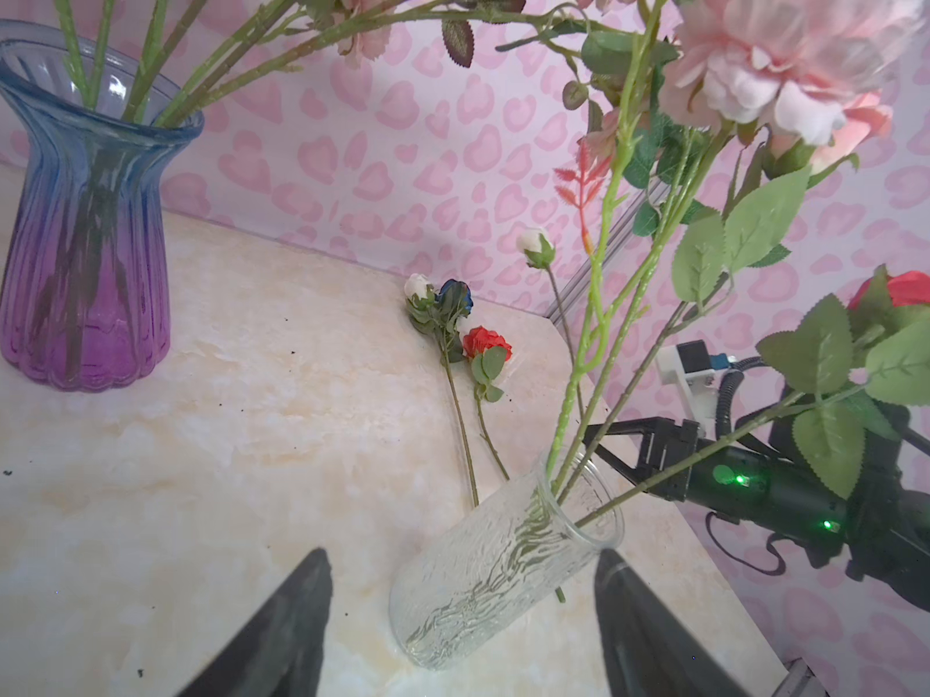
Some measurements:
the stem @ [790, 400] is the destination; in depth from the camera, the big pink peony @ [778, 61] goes farther
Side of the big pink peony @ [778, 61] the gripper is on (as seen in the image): left
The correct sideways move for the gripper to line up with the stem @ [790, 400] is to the right.
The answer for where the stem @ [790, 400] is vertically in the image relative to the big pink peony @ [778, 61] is down.
